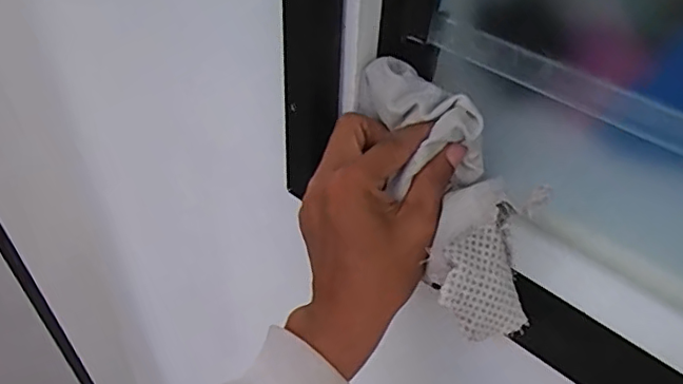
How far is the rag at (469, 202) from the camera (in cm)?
34.3
